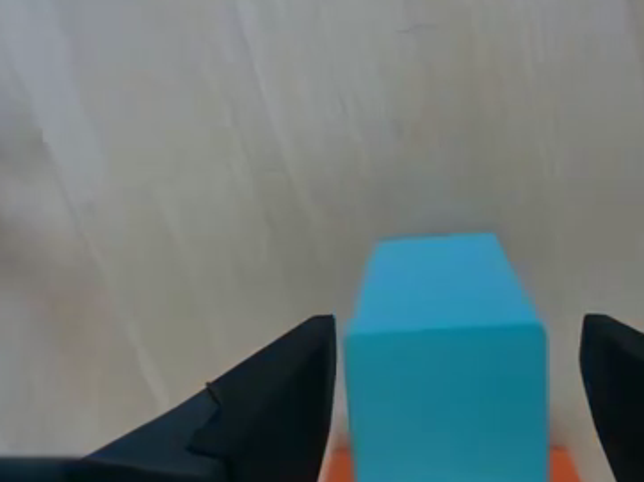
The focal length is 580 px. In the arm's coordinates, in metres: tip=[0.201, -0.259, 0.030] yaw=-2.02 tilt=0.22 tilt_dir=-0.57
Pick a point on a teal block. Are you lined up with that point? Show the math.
Teal block: pixel (445, 361)
Where the gripper would land: (451, 345)
Error right in the picture ≈ -0.004 m
Error up in the picture ≈ 0.003 m
Picture right, in the arm's axes = (cos(yaw), sin(yaw)) = (cos(-2.02), sin(-2.02)) = (-0.434, -0.901)
Picture up, in the arm's axes = (-sin(yaw), cos(yaw)) = (0.901, -0.434)
Move = error right * picture right + error up * picture up = -0.004 * (-0.434, -0.901) + 0.003 * (0.901, -0.434) = (0.004, 0.002) m
Goal = tip + move = (0.201, -0.259) + (0.004, 0.002) = (0.205, -0.257) m
Length of the move = sqrt(0.004^2 + 0.002^2) = 0.004 m
Lined up (within 0.02 m)? 0.004 < 0.02, so yes
